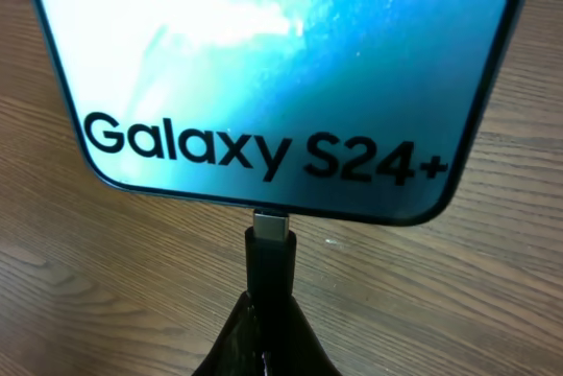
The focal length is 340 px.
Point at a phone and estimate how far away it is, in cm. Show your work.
Location: (292, 106)
Opposite edges: (69, 112), (482, 112)
Size in the image = 482 - 69 = 413 px
Physical size ~ 7.3 cm
Distance from the camera = focal length * physical size / size in the image = 340 * 7.3 / 413 = 6.0 cm
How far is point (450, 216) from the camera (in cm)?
27.7
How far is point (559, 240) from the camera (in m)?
0.256
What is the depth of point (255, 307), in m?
0.082
